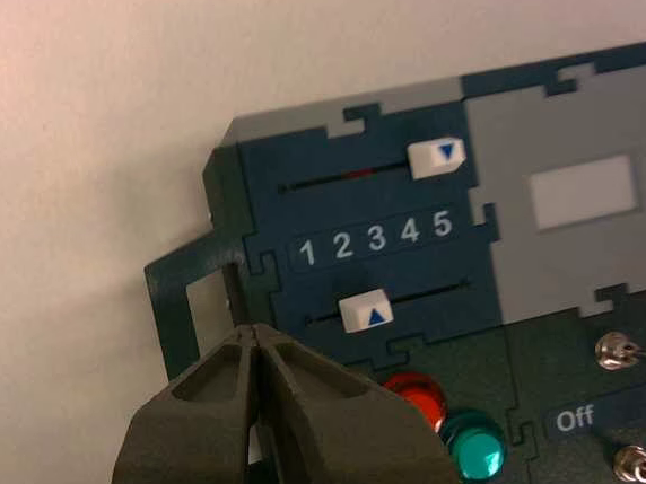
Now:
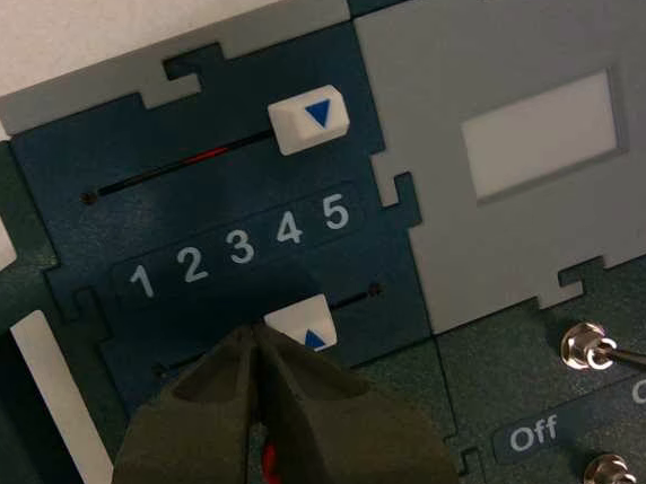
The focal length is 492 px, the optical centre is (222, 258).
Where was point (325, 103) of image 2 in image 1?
[451, 145]
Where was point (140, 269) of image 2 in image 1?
[308, 243]
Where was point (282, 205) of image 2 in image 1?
[408, 213]
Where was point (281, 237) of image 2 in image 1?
[404, 235]
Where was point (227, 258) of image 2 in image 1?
[367, 245]
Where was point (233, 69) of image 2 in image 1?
[385, 121]
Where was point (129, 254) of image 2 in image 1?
[302, 231]
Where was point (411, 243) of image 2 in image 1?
[491, 253]
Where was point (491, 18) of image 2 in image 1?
[552, 111]
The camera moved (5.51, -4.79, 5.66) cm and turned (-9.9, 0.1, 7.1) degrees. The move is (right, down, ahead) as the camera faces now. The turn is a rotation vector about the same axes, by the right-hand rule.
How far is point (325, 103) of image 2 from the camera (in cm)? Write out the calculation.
Match in image 1: (451, 145)
Lens distortion: small
Without the rotation = (451, 145) rotated by (9.9, -0.1, -7.1) degrees = (442, 21)
Parallax in x = 442 - 325 = 117 px
Pixels from centre = 442 - 222 = 220 px
Depth = (focal length * move right - pixels from centre * move ahead) / parallax = (492 * 5.51 - 220 * 5.66) / 117 = (2710.92 - 1245.2) / 117 = 1465.72 / 117 = 12.5 cm
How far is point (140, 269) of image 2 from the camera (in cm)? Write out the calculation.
Match in image 1: (308, 243)
Lens distortion: small
Without the rotation = (308, 243) rotated by (9.9, -0.1, -7.1) degrees = (301, 146)
Parallax in x = 301 - 140 = 161 px
Pixels from centre = 301 - 222 = 79 px
Depth = (focal length * move right - pixels from centre * move ahead) / parallax = (492 * 5.51 - 79 * 5.66) / 161 = (2710.92 - 447.14) / 161 = 2263.78 / 161 = 14.1 cm
